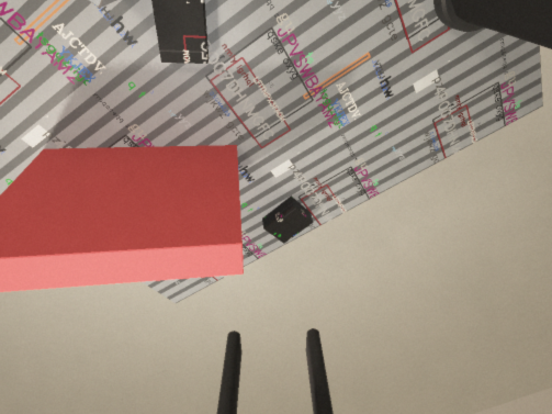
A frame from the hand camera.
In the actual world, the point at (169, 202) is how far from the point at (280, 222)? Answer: 0.202 meters.
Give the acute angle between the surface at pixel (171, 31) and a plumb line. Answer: 90°.
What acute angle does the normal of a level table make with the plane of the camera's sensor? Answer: 51°.
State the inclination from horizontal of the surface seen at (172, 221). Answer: 90°.
